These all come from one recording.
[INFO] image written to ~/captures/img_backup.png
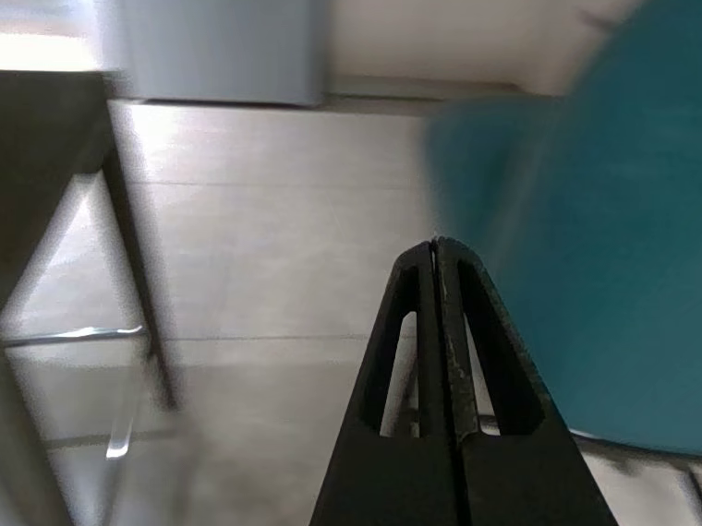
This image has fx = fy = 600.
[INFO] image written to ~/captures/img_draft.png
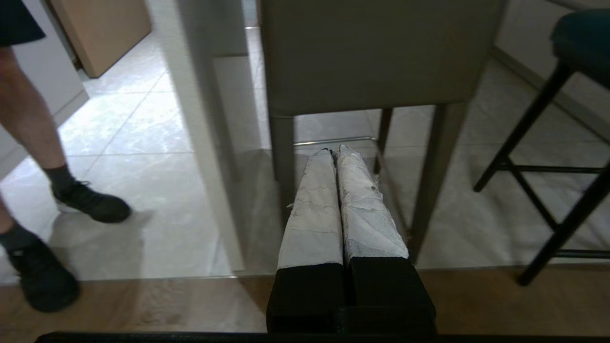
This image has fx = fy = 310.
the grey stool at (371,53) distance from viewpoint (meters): 0.48
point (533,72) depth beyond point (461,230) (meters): 0.70
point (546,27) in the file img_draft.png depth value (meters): 1.60
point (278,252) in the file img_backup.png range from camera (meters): 1.41
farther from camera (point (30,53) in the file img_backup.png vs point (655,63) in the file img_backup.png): point (30,53) in the file img_backup.png
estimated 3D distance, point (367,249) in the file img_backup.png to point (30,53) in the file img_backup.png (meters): 1.73
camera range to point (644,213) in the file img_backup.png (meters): 0.23
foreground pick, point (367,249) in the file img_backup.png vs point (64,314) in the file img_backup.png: point (64,314) in the file img_backup.png
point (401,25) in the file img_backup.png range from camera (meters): 2.04
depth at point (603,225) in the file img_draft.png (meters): 1.02
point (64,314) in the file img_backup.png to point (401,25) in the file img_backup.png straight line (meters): 1.44
